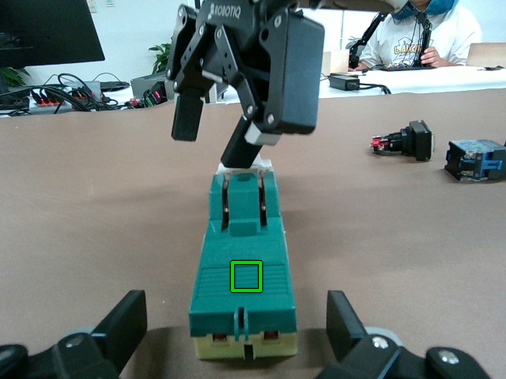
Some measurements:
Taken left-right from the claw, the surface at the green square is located 0.6 centimeters right.
